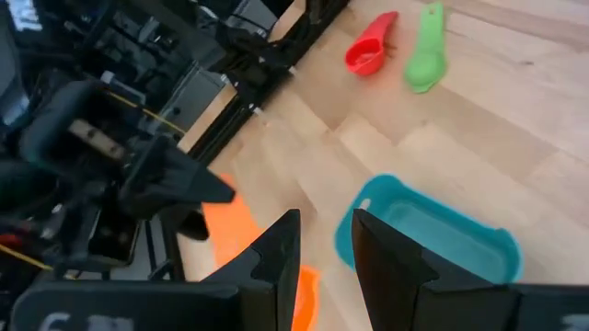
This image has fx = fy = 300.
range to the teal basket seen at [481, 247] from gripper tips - 24.9 cm
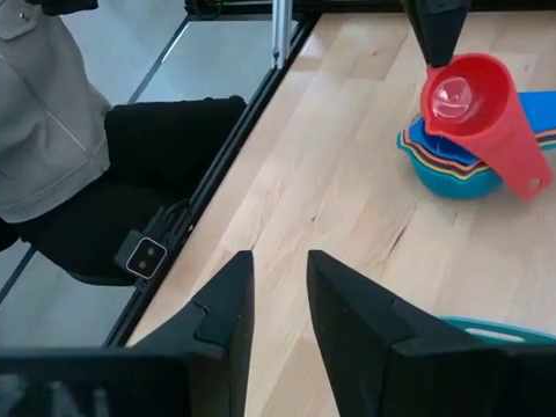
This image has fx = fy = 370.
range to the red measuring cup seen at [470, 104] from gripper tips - 24.5 cm
